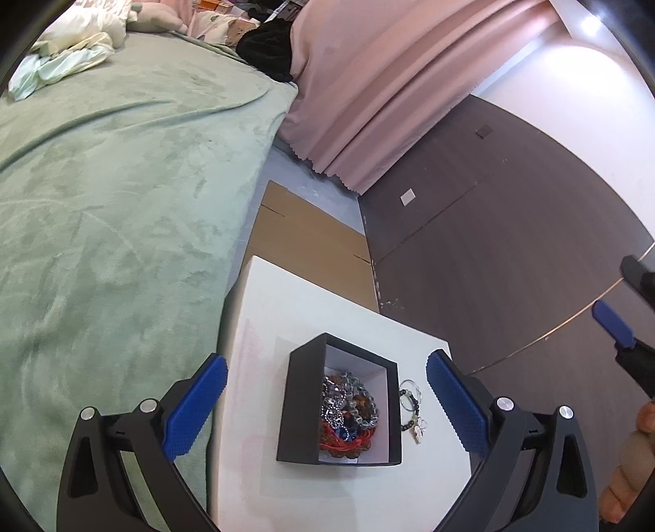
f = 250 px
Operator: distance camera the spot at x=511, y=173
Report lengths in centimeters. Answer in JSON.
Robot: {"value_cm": 81.0}
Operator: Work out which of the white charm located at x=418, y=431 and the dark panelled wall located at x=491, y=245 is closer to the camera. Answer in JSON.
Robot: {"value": "white charm"}
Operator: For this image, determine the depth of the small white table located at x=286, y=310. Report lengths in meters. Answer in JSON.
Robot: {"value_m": 0.286}
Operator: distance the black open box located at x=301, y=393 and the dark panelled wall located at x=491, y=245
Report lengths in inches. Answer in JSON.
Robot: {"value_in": 37.0}
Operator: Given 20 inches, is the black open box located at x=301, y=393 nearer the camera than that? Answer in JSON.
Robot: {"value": true}
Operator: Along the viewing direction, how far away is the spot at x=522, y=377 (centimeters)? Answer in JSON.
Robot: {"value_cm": 55.9}
